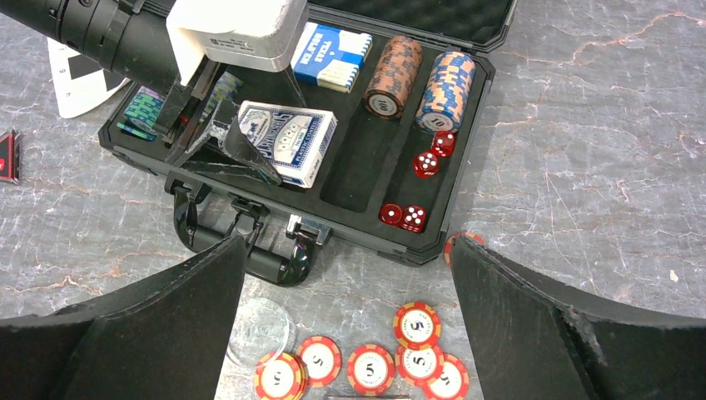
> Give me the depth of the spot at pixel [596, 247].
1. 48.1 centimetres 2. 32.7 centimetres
2. 32.7 centimetres
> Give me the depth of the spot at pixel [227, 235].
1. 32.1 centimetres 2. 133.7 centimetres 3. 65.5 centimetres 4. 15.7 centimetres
1. 32.1 centimetres
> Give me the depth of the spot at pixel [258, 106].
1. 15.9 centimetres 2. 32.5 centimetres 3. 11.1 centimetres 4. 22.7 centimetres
2. 32.5 centimetres
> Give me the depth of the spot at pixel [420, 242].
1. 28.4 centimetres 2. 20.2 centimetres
1. 28.4 centimetres
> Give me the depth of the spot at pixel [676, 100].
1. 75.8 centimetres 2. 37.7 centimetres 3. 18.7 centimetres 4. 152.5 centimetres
2. 37.7 centimetres
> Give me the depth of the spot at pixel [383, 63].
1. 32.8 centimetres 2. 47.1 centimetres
1. 32.8 centimetres
